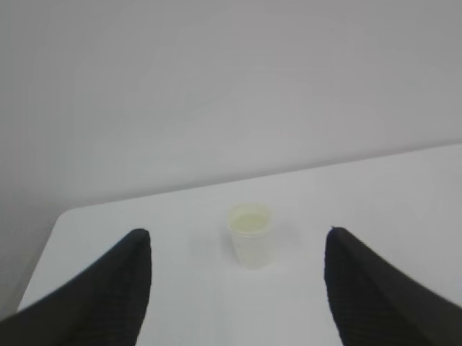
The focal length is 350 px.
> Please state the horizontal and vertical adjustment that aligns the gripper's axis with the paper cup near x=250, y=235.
right: 2.2 centimeters and down: 18.7 centimeters
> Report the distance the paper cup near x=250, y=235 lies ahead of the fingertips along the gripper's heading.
approximately 30.2 centimeters
